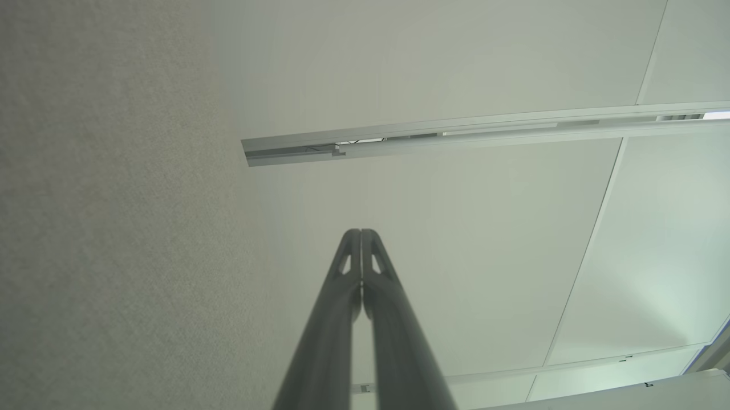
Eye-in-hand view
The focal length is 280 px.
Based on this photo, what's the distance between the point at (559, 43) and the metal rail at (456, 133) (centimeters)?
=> about 29.3 centimeters
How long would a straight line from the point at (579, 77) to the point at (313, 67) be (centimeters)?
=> about 62.7 centimeters
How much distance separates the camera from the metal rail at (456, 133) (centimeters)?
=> about 70.1 centimeters
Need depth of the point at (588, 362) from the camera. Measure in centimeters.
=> about 115.7 centimeters
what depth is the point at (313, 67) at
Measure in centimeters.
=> about 60.2 centimeters
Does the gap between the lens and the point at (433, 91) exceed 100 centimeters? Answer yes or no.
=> no
